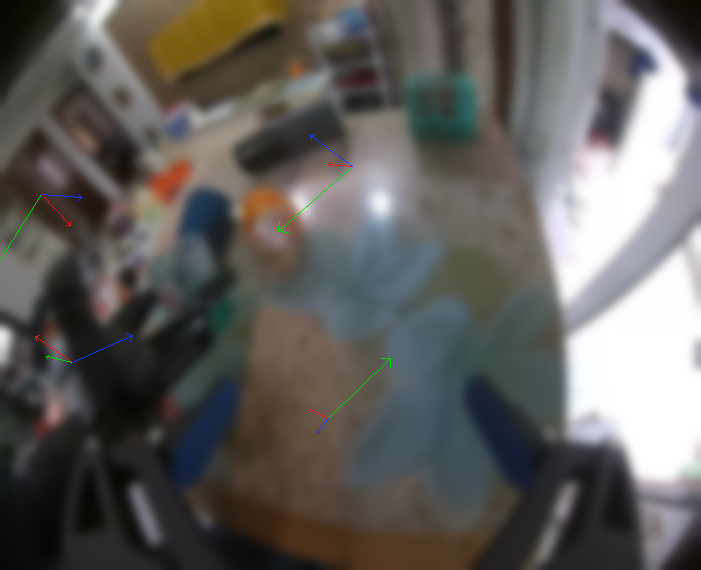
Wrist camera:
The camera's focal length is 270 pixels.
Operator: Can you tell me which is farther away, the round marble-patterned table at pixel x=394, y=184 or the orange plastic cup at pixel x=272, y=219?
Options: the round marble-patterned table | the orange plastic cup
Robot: the round marble-patterned table
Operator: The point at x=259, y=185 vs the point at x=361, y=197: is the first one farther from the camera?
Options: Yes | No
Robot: Yes
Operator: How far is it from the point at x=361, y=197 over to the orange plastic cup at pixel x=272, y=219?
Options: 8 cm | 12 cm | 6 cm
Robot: 12 cm
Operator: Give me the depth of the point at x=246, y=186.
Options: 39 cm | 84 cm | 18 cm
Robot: 39 cm
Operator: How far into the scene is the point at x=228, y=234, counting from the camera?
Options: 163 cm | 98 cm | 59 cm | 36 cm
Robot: 36 cm
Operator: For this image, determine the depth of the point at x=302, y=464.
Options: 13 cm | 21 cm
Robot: 21 cm
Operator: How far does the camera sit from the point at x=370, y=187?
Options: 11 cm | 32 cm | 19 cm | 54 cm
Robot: 32 cm
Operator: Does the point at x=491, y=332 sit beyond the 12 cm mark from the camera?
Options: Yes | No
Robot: Yes
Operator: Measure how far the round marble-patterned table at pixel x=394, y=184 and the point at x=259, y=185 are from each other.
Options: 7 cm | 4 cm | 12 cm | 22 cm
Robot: 22 cm
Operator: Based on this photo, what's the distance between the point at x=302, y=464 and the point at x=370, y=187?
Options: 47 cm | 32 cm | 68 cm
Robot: 32 cm
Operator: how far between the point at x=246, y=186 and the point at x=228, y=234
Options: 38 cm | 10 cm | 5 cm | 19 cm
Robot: 10 cm
